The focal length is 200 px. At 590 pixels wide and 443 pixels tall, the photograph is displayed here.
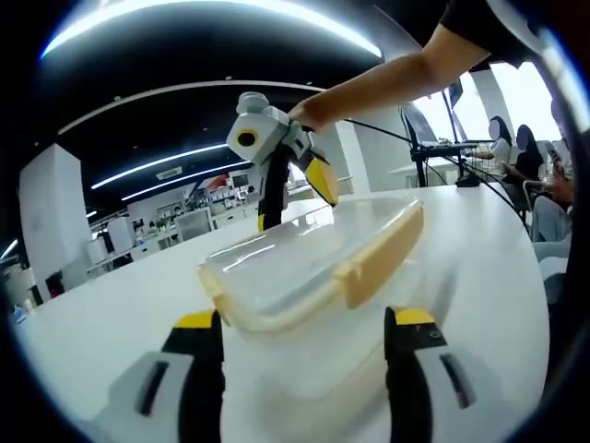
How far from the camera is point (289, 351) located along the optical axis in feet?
0.44

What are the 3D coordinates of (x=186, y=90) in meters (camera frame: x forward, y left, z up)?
(2.116, 1.710, 1.976)

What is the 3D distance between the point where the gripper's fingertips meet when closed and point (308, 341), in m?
0.06

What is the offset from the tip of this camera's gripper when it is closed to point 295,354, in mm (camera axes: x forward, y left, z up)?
(4, 0, -57)

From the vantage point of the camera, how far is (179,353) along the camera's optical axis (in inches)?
2.40

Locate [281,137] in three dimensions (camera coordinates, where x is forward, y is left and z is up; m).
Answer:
(0.238, 0.022, 0.109)

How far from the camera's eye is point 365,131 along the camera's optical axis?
503.9cm

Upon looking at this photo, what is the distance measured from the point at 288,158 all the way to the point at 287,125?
1.86 inches

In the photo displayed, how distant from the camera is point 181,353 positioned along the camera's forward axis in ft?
0.20

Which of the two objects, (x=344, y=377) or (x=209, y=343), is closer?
(x=209, y=343)

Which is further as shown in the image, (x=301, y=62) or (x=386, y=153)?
(x=386, y=153)

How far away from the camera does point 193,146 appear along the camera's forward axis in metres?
4.17

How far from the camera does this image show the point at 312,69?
2668mm

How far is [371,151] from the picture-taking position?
5.15m

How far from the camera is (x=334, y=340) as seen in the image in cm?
13.5

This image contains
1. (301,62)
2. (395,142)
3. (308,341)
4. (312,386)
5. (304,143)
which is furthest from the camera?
(395,142)

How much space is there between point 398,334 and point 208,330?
0.09 metres

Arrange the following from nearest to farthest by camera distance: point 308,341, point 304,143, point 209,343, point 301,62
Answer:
1. point 209,343
2. point 308,341
3. point 304,143
4. point 301,62

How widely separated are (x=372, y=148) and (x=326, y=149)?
157.3 cm

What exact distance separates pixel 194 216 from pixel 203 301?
6.679ft

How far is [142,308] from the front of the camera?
24.6 cm

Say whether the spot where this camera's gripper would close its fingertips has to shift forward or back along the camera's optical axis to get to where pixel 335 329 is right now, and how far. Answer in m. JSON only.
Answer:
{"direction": "forward", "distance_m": 0.023}

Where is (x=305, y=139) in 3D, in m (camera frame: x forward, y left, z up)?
(0.213, -0.008, 0.093)

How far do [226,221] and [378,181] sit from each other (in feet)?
14.85

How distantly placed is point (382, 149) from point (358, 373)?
18.644 ft

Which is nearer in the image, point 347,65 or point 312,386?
point 312,386

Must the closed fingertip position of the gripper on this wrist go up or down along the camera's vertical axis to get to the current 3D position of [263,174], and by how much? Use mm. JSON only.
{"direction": "up", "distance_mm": 115}
